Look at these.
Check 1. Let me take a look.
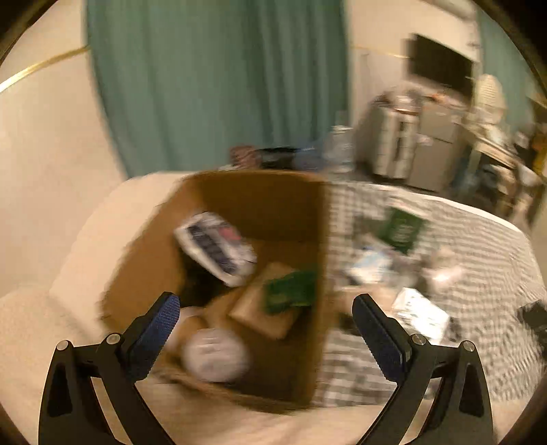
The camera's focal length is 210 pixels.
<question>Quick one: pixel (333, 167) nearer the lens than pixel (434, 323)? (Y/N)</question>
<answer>N</answer>
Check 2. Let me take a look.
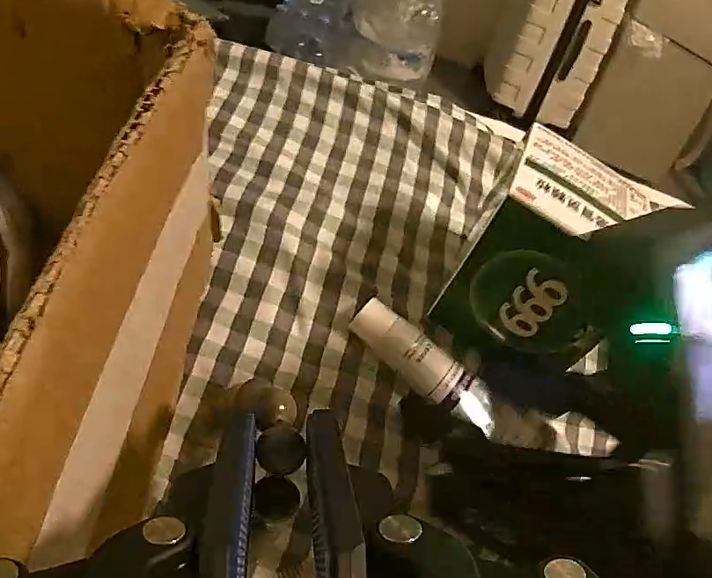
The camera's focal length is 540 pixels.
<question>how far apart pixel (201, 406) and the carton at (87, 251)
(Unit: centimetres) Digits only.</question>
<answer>11.8</answer>
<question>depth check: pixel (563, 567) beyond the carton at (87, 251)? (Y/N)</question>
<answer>N</answer>
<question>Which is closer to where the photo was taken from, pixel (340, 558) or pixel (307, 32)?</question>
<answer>pixel (340, 558)</answer>
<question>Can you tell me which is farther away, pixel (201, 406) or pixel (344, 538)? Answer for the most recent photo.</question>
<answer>pixel (201, 406)</answer>
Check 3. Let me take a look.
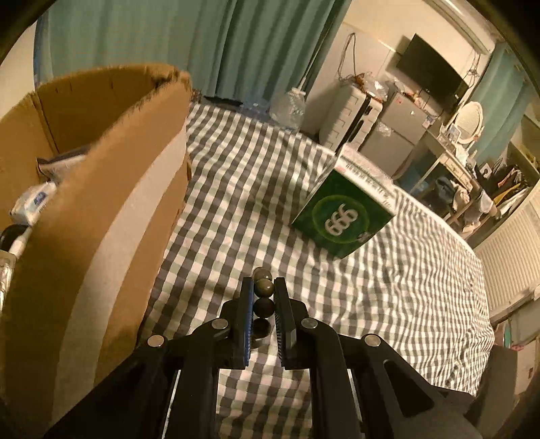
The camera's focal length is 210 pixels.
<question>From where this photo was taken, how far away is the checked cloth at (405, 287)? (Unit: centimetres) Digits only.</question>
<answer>21.5</answer>
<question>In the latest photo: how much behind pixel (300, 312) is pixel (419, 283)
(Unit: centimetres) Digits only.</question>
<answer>13.8</answer>
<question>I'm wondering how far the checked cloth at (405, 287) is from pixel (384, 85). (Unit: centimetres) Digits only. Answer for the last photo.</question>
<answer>168.5</answer>
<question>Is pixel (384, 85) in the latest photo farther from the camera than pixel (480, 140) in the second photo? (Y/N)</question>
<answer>Y</answer>
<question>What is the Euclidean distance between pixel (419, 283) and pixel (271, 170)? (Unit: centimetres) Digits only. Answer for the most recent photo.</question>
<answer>25.7</answer>
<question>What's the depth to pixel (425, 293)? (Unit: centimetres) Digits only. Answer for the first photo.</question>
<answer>27.9</answer>
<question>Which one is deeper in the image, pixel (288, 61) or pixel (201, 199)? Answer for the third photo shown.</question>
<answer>pixel (288, 61)</answer>
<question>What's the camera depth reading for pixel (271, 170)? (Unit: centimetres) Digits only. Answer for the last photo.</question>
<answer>24.6</answer>
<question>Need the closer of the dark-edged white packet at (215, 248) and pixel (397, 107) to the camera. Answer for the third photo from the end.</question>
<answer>dark-edged white packet at (215, 248)</answer>
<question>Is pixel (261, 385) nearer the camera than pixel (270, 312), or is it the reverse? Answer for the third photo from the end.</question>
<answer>pixel (261, 385)</answer>
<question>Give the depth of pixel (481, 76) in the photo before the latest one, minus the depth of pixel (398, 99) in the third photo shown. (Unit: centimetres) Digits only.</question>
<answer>74.8</answer>
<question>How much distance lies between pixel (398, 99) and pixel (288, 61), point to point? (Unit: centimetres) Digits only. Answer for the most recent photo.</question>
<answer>93.4</answer>
